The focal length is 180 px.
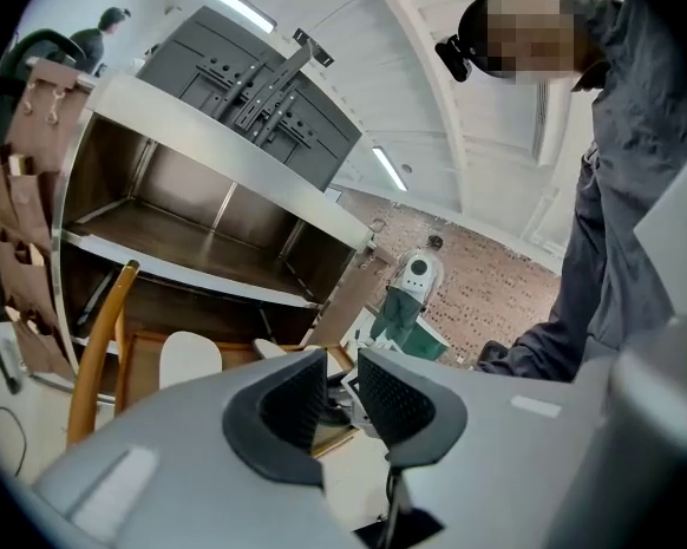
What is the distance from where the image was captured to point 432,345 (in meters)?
2.609

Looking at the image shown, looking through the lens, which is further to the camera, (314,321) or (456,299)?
(456,299)

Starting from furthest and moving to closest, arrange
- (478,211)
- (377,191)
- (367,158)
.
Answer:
(377,191), (367,158), (478,211)

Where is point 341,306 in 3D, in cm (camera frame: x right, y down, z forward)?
(-0.7, 13.4, 74.1)

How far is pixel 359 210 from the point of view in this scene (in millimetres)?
4760

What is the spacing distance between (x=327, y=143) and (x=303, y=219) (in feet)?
2.588

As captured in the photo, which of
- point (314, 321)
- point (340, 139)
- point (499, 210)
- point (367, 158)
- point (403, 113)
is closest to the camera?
point (314, 321)

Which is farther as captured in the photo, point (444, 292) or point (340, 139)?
point (444, 292)

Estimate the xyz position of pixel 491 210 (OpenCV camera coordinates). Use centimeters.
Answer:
(261.6, -109.4, 248.7)

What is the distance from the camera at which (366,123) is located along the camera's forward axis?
2559 millimetres

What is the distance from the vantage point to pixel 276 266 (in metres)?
0.731

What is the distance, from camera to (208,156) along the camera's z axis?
22.8 centimetres

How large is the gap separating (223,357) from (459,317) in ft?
11.352

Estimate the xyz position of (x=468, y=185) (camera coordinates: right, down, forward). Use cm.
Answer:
(204.0, -142.6, 235.8)

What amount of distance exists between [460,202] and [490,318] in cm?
218.0

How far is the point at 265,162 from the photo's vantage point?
0.942ft

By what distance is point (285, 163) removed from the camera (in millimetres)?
817

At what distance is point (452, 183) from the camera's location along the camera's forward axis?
8.762ft

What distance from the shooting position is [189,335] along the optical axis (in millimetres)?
298

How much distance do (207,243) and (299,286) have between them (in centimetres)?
36.3

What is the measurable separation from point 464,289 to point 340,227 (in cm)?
329.4

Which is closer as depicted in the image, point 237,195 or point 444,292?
point 237,195

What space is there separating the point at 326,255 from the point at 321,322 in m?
0.266
